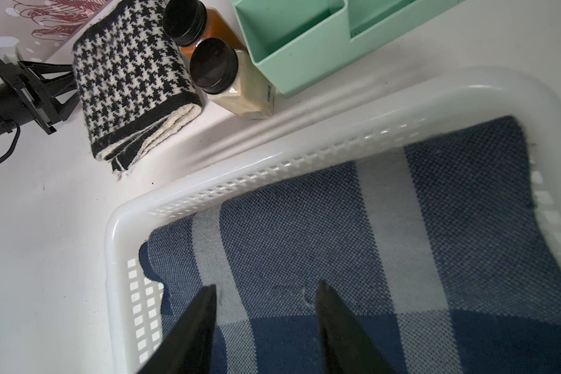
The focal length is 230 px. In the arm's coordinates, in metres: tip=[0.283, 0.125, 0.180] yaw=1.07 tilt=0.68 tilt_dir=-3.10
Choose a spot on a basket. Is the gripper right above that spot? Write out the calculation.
Basket: at (459, 100)
Where the gripper would land: (308, 250)
Gap right in the picture ≈ 0.094 m
Gap up in the picture ≈ 0.091 m
Picture right, in the arm's axes = (cos(yaw), sin(yaw)) = (cos(1.07), sin(1.07)) = (0.480, 0.877)
Picture up, in the arm's axes = (-sin(yaw), cos(yaw)) = (-0.877, 0.480)
Move = gap right × picture right + gap up × picture up = 0.094 × (0.480, 0.877) + 0.091 × (-0.877, 0.480) = (-0.035, 0.126) m
Goal = tip + move = (0.283, 0.125) + (-0.035, 0.126) = (0.248, 0.251) m
Length of the move = √((-0.035)² + 0.126²) = 0.131 m
Lined up (within 0.02 m)? 0.131 ≥ 0.02, so no
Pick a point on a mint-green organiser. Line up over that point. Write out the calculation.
Mint-green organiser: at (319, 11)
Where the gripper would land: (308, 250)
Gap right in the picture ≈ 0.003 m
Gap up in the picture ≈ 0.224 m
Picture right, in the arm's axes = (cos(yaw), sin(yaw)) = (cos(1.07), sin(1.07)) = (0.480, 0.877)
Picture up, in the arm's axes = (-sin(yaw), cos(yaw)) = (-0.877, 0.480)
Move = gap right × picture right + gap up × picture up = 0.003 × (0.480, 0.877) + 0.224 × (-0.877, 0.480) = (-0.195, 0.110) m
Goal = tip + move = (0.283, 0.125) + (-0.195, 0.110) = (0.088, 0.235) m
Length of the move = √((-0.195)² + 0.110²) = 0.224 m
Lined up already (within 0.02 m)? 0.224 ≥ 0.02, so no
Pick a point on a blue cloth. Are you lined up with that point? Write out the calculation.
Blue cloth: at (412, 225)
Where the gripper would land: (308, 250)
Gap right in the picture ≈ 0.068 m
Gap up in the picture ≈ 0.022 m
Picture right, in the arm's axes = (cos(yaw), sin(yaw)) = (cos(1.07), sin(1.07)) = (0.480, 0.877)
Picture up, in the arm's axes = (-sin(yaw), cos(yaw)) = (-0.877, 0.480)
Move = gap right × picture right + gap up × picture up = 0.068 × (0.480, 0.877) + 0.022 × (-0.877, 0.480) = (0.013, 0.070) m
Goal = tip + move = (0.283, 0.125) + (0.013, 0.070) = (0.296, 0.195) m
Length of the move = √(0.013² + 0.070²) = 0.071 m
Lined up (within 0.02 m)? 0.071 ≥ 0.02, so no
